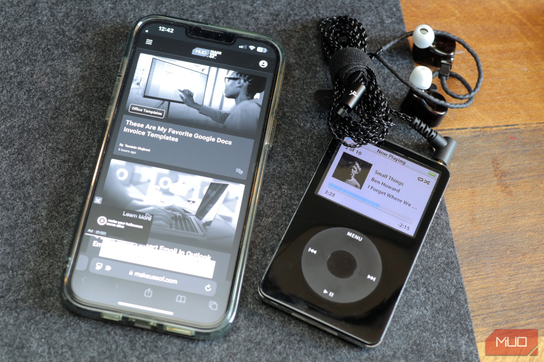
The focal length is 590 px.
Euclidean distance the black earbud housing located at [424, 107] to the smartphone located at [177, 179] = 5.3 inches
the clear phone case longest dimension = 5.8 inches
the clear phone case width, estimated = 3.2 inches
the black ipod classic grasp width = 2.5 inches
